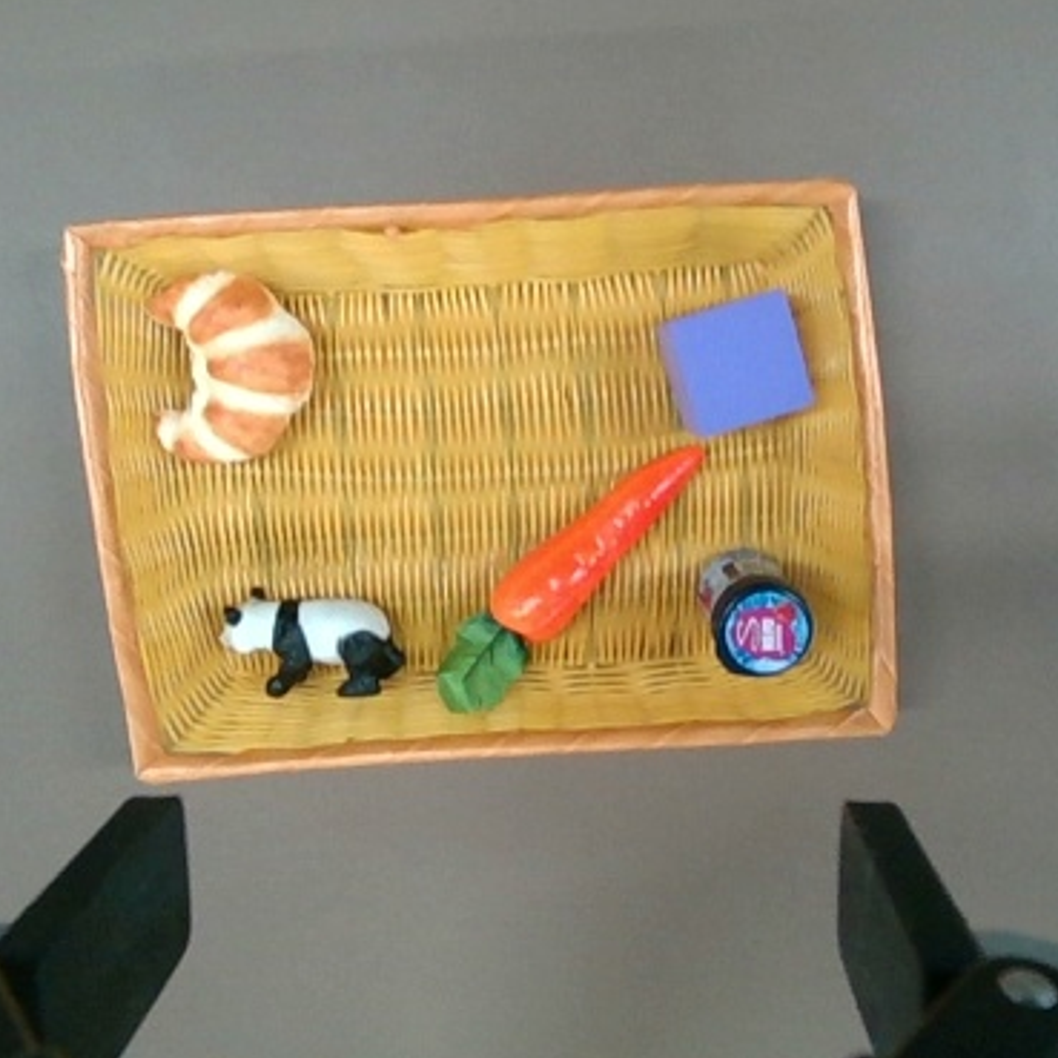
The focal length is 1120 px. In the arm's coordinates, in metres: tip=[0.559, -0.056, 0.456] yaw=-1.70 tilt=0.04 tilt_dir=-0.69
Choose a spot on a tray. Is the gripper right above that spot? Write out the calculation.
Tray: at (485, 216)
Spot straight below the gripper: (548, 517)
Gap right in the picture: about -0.027 m
Gap up in the picture: about 0.157 m
Picture right, in the arm's axes = (cos(yaw), sin(yaw)) = (cos(-1.70), sin(-1.70)) = (-0.129, -0.992)
Picture up, in the arm's axes = (-sin(yaw), cos(yaw)) = (0.992, -0.129)
Move = gap right * picture right + gap up * picture up = -0.027 * (-0.129, -0.992) + 0.157 * (0.992, -0.129) = (0.159, 0.007) m
Target = tip + move = (0.559, -0.056) + (0.159, 0.007) = (0.718, -0.049) m
Distance to move = sqrt(0.159^2 + 0.007^2) = 0.159 m
Lined up (within 0.02 m)? 0.159 >= 0.02, so no
